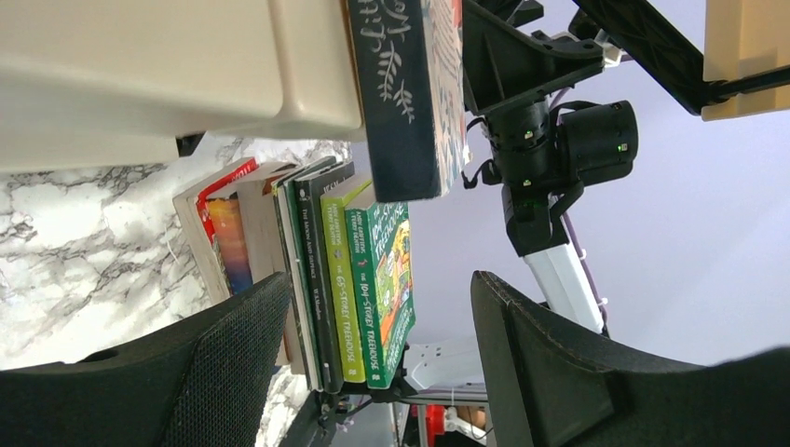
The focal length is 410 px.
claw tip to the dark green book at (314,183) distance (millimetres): 231
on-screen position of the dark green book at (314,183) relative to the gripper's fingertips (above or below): above
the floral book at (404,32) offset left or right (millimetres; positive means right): 9
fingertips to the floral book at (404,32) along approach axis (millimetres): 29
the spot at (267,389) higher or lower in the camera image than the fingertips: lower
